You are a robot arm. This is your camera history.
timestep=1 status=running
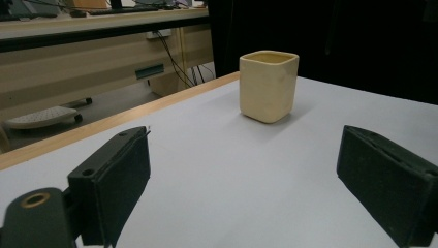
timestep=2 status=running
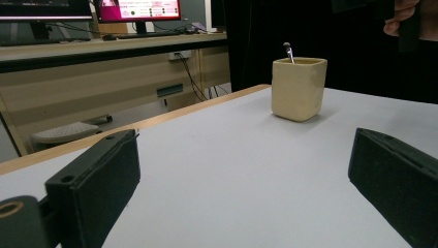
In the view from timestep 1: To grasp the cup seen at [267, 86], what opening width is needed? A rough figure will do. 10 centimetres
